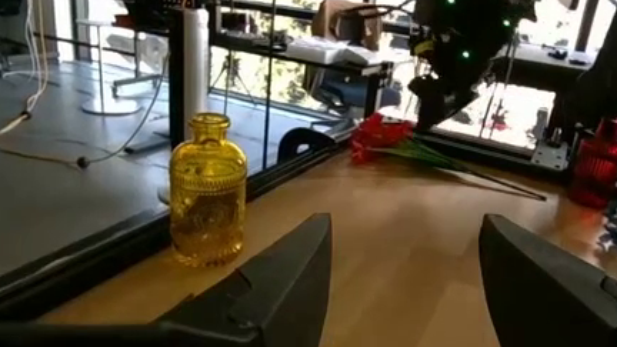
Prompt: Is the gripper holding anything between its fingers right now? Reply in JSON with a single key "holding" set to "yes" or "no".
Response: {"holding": "no"}

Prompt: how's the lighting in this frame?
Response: Bright daylight from the windows blows out parts of the background, while the gripper fingers look dark.

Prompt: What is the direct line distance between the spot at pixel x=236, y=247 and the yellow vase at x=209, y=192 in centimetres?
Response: They're about 6.5 cm apart.

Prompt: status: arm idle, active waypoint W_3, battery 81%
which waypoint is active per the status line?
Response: W_3

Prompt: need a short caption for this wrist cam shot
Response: Open gripper over a wooden table with a yellow glass bottle and a red flower

